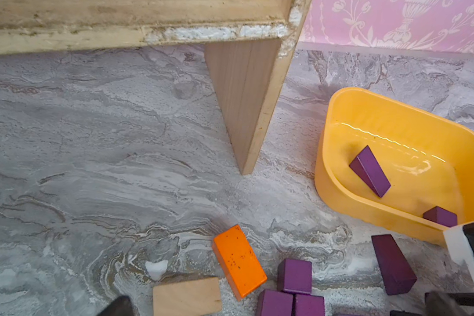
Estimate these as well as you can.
Q: A card covers exactly one half of the image, right or left. Which half must it be if the purple brick at (364, 164) is hidden? Answer in JSON.
A: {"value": "right"}
Q: After a quarter turn counterclockwise, is the purple brick at (364, 164) below or above the orange block at (233, 250)? Answer in JSON.
A: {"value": "above"}
